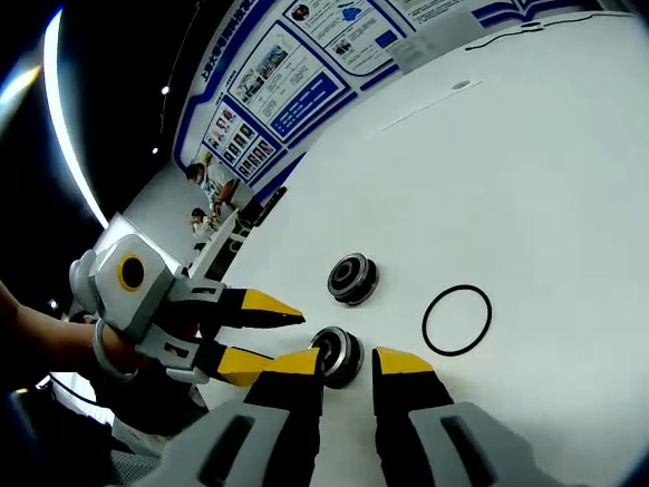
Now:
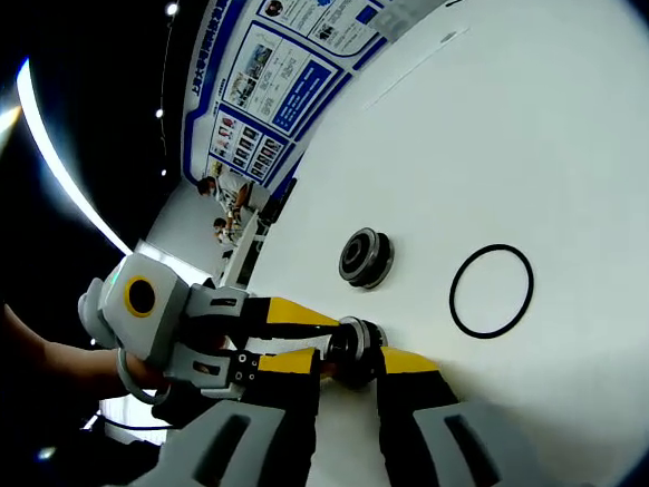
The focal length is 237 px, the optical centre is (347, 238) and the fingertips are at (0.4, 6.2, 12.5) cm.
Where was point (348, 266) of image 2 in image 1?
[337, 284]
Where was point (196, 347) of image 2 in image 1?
[170, 331]
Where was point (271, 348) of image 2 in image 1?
[238, 339]
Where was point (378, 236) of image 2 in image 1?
[368, 262]
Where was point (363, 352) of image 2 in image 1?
[343, 359]
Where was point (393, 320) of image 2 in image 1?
[370, 335]
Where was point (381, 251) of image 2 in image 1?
[369, 275]
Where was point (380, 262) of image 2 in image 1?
[366, 285]
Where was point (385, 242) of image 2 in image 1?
[372, 268]
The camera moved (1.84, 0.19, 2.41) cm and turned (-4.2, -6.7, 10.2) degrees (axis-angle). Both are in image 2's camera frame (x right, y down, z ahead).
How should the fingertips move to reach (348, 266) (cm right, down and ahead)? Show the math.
Same point in image 1: (337, 284)
Lens distortion: small
With the camera's turn undone = (337, 284) rotated by (4.2, 6.7, -10.2) degrees = (371, 265)
Shift in x = 371 - 348 = 23 px
Pixels from centre = 371 - 347 = 24 px
Depth = (focal length · move right - pixels from centre · move ahead) / shift = (237 · 1.84 - 24 · 2.41) / 23 = (436.08 - 57.84) / 23 = 378.24 / 23 = 16.4 cm
Right of the camera = (x - centre x) · depth / focal length = (348 - 347) · 16.4 / 237 = 0.1 cm
Down from the camera = (y - centre y) · depth / focal length = (266 - 238) · 16.4 / 237 = 1.9 cm
From the fingertips = (right, down, depth) - fingertips = (0.1, 1.9, 16.4) - (0.4, 6.2, 12.5) = (-0.3, -4.3, 3.9) cm
Would the fingertips close on that exact spot? no
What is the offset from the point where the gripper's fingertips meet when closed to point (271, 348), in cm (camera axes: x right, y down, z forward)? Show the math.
Same point in image 1: (238, 339)
Lens distortion: too large to triangulate
Depth ≈ 27.3 cm
Right of the camera ≈ -9.9 cm
Down from the camera ≈ 14.3 cm
From the fingertips = (right, down, depth) - fingertips = (-9.9, 14.3, 27.3) - (0.4, 6.2, 12.5) = (-10.3, 8.1, 14.8) cm
Would the fingertips close on that exact spot? no
